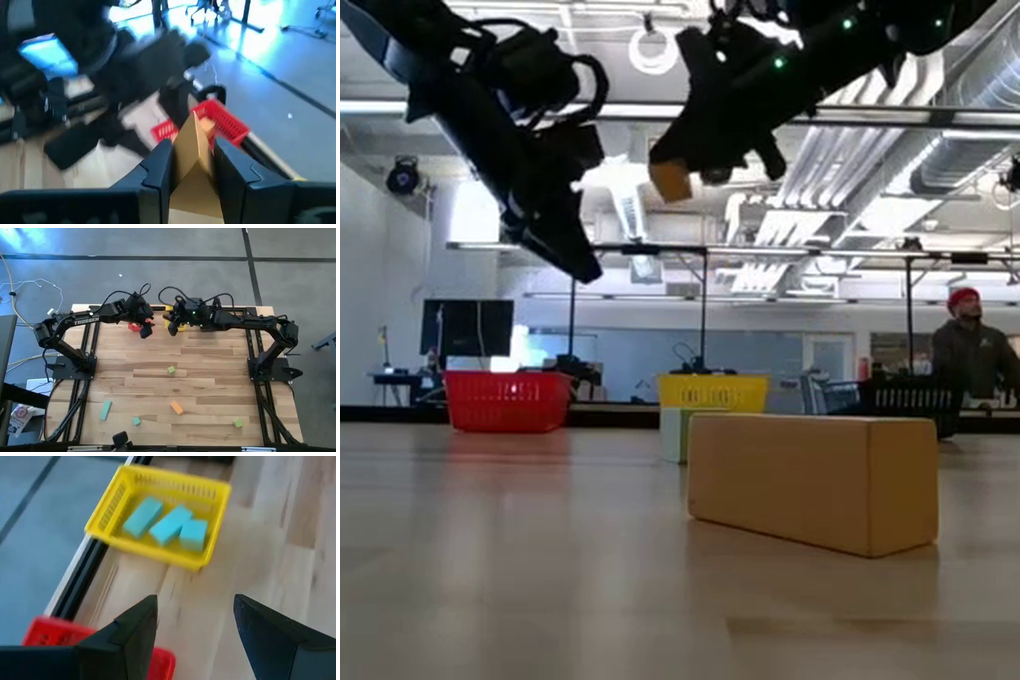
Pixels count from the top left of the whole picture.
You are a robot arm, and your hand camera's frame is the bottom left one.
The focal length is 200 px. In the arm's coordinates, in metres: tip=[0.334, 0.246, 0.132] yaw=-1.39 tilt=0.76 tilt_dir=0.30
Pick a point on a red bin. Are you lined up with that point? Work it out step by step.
Red bin: at (48, 633)
Going straight down, the gripper lands at: (202, 632)
Offset right in the picture ~ -0.171 m
Offset up in the picture ~ -0.004 m
Picture right, in the arm's axes = (cos(yaw), sin(yaw)) = (cos(-1.39), sin(-1.39)) = (0.180, -0.984)
Picture up, in the arm's axes = (-sin(yaw), cos(yaw)) = (0.984, 0.180)
Move = offset right * picture right + offset up * picture up = -0.171 * (0.180, -0.984) + (-0.004) * (0.984, 0.180) = (-0.035, 0.168) m
Target = tip + move = (0.334, 0.246) + (-0.035, 0.168) = (0.299, 0.414) m
Distance to move = sqrt((-0.035)**2 + 0.168**2) = 0.172 m
Lined up (within 0.02 m)? 0.172 >= 0.02, so no
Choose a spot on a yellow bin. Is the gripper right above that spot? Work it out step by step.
Yellow bin: at (104, 512)
Going straight down, the gripper lands at: (202, 632)
Offset right in the picture ~ -0.120 m
Offset up in the picture ~ 0.145 m
Picture right, in the arm's axes = (cos(yaw), sin(yaw)) = (cos(-1.39), sin(-1.39)) = (0.180, -0.984)
Picture up, in the arm's axes = (-sin(yaw), cos(yaw)) = (0.984, 0.180)
Move = offset right * picture right + offset up * picture up = -0.120 * (0.180, -0.984) + 0.145 * (0.984, 0.180) = (0.121, 0.144) m
Target = tip + move = (0.334, 0.246) + (0.121, 0.144) = (0.455, 0.390) m
Distance to move = sqrt(0.121**2 + 0.144**2) = 0.188 m
Lined up (within 0.02 m)? 0.188 >= 0.02, so no
